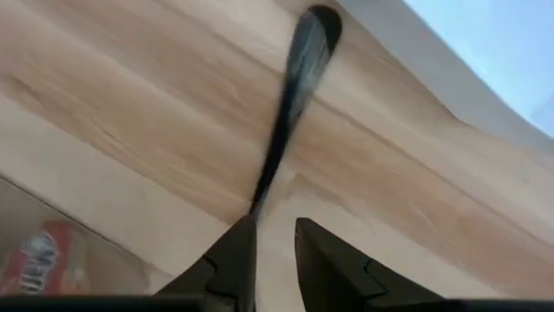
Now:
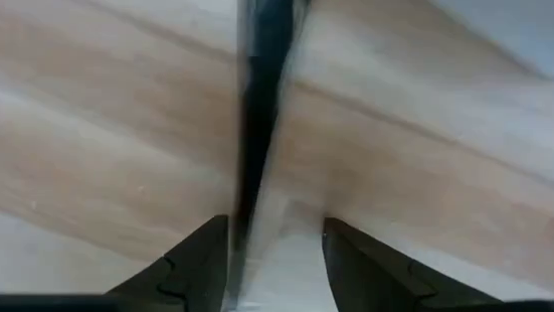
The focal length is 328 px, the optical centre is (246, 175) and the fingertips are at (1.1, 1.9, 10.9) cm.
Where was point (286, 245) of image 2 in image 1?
[288, 206]
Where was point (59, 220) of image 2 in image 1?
[135, 161]
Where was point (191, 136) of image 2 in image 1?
[241, 118]
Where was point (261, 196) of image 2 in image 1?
[278, 169]
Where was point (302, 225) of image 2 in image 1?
[301, 194]
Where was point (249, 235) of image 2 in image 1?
[264, 199]
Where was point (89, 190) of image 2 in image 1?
[163, 143]
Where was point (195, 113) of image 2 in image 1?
[247, 103]
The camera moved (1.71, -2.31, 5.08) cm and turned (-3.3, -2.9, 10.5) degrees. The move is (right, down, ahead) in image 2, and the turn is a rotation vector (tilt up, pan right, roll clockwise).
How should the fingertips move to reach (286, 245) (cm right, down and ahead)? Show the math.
Same point in image 1: (288, 206)
Lens distortion: small
With the camera's turn undone = (288, 206) rotated by (3.3, 2.9, -10.5) degrees = (308, 178)
Parallax in y = 178 - 245 = -67 px
Pixels from centre = 178 - 175 = 3 px
Depth = (focal length * move down - pixels from centre * move ahead) / parallax = (328 * (-2.31) - 3 * 5.08) / (-67) = (-757.68 - 15.24) / (-67) = -772.92 / (-67) = 11.5 cm
Right of the camera = (x - centre x) * depth / focal length = (286 - 246) * 11.5 / 328 = 1.4 cm
Down from the camera = (y - centre y) * depth / focal length = (245 - 175) * 11.5 / 328 = 2.5 cm
Offset = (right, down, depth) - fingertips = (1.4, 2.5, 11.5) - (1.1, 1.9, 10.9) = (0.3, 0.6, 0.6) cm
Between the fingers? yes
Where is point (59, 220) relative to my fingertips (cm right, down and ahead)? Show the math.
Same point in image 1: (135, 161)
Lens distortion: small
With the camera's turn undone = (135, 161) rotated by (3.3, 2.9, -10.5) degrees = (150, 161)
Parallax in x = 150 - 59 = 91 px
Pixels from centre = 150 - 246 = -96 px
Depth = (focal length * move right - pixels from centre * move ahead) / parallax = (328 * 1.71 - (-96) * 5.08) / 91 = (560.88 - (-487.68)) / 91 = 1048.56 / 91 = 11.5 cm
Right of the camera = (x - centre x) * depth / focal length = (59 - 246) * 11.5 / 328 = -6.6 cm
Down from the camera = (y - centre y) * depth / focal length = (220 - 175) * 11.5 / 328 = 1.6 cm
Offset = (right, down, depth) - fingertips = (-6.6, 1.6, 11.5) - (1.1, 1.9, 10.9) = (-7.7, -0.3, 0.6) cm
Between the fingers? no
